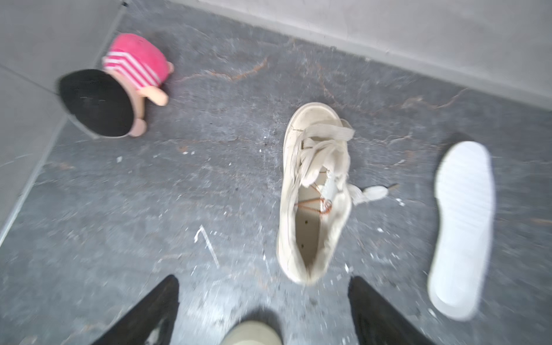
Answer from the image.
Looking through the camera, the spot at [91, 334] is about three hundred five millimetres away.
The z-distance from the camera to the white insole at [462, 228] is three hundred seven millimetres.
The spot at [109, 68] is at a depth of three hundred four millimetres.
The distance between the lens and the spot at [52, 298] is three hundred fifteen millimetres.
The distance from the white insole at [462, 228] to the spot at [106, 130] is five hundred fifty-eight millimetres.
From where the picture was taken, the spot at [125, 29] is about three hundred ninety-seven millimetres away.
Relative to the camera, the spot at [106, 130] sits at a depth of two hundred ninety-four millimetres.
